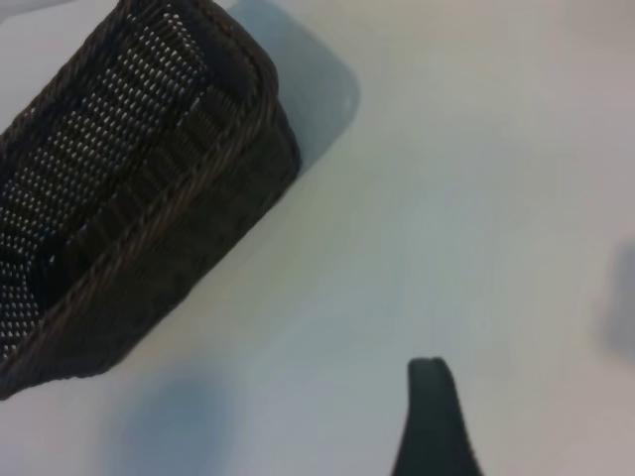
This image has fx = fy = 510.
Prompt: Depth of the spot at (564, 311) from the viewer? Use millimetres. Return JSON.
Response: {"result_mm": 275}

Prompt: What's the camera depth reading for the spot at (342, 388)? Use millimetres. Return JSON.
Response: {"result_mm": 308}

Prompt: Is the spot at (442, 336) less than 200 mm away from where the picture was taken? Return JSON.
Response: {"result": false}

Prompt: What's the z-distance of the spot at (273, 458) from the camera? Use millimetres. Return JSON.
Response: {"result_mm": 305}

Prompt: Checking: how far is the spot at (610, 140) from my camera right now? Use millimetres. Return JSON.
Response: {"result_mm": 306}

